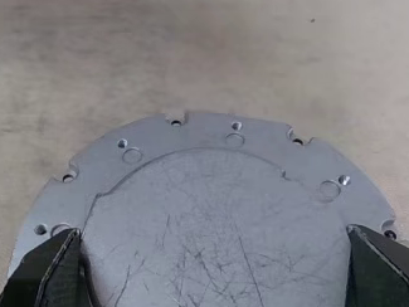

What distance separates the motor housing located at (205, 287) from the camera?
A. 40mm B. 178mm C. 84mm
C
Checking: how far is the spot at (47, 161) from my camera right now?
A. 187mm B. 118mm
B
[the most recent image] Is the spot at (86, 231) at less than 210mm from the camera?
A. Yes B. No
A
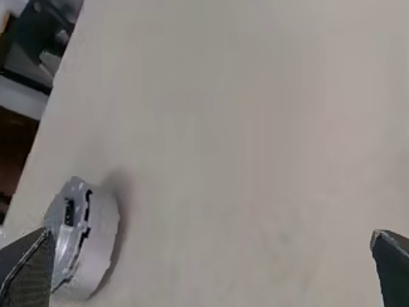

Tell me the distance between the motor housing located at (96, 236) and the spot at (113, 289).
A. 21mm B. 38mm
B
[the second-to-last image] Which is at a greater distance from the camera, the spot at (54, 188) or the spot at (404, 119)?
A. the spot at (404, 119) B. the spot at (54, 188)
A
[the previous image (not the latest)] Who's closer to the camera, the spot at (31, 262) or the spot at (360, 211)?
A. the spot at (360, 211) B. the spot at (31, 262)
B
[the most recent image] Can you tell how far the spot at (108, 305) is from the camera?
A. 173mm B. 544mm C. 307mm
C
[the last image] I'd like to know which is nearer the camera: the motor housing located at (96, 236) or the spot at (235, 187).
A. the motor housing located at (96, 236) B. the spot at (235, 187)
B
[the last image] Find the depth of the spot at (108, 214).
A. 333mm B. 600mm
A
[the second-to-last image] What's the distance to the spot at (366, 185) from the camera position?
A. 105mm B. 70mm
A
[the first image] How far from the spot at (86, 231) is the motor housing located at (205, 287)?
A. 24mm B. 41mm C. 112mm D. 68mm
A
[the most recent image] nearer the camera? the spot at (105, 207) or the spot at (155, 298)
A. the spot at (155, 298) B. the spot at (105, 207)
A
